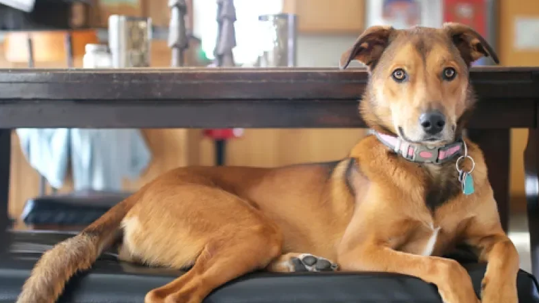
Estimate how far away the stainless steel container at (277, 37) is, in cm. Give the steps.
Edge pixels: (277, 13), (277, 67)
Actual span ≈ 14.6 cm
Apparent span = 67 − 13 = 54 px
Focal length ≈ 710 px
Depth = focal length × actual span / apparent span = 710 × 14.6 / 54 = 192.0 cm
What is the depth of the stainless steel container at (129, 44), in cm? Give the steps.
Edge pixels: (129, 16), (129, 67)
Actual span ≈ 13.4 cm
Apparent span = 67 − 16 = 51 px
Depth = focal length × actual span / apparent span = 710 × 13.4 / 51 = 186.5 cm
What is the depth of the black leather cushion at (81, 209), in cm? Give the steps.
Edge pixels: (26, 202), (127, 196)
Actual span ≈ 31.0 cm
Apparent span = √((127 − 26)² + (202 − 196)²) = 101 px
Depth = focal length × actual span / apparent span = 710 × 31.0 / 101 = 217.9 cm
